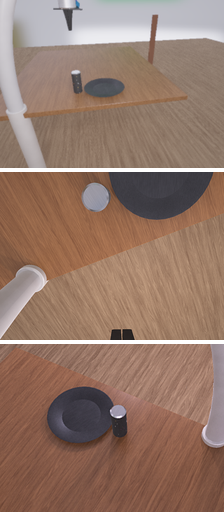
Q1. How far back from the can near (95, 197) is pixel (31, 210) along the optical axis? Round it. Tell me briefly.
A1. It's 0.14 m farther away.

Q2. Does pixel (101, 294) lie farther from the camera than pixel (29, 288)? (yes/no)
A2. yes

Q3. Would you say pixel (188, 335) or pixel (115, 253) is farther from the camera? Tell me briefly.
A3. Pixel (188, 335), I'd say.

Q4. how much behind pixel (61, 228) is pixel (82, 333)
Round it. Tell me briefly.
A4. 1.08 m farther.

